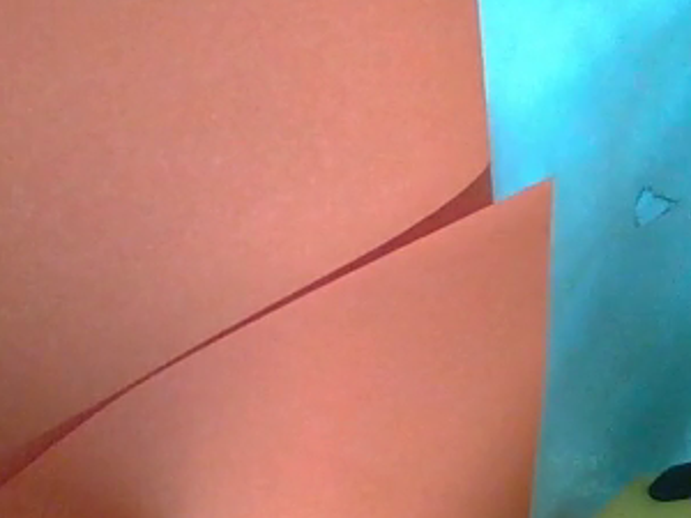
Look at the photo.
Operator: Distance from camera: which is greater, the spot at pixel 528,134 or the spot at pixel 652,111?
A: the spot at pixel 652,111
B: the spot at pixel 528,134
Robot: A
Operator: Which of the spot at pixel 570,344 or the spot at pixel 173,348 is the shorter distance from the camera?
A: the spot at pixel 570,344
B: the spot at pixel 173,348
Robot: B
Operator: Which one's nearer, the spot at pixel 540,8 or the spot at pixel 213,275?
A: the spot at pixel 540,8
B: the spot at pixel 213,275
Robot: B
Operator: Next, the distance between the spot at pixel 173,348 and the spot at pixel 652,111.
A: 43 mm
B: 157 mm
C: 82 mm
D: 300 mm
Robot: C
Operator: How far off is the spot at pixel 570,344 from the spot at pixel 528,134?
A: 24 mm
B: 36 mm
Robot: B
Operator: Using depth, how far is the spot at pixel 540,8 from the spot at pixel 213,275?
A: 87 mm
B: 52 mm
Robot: B
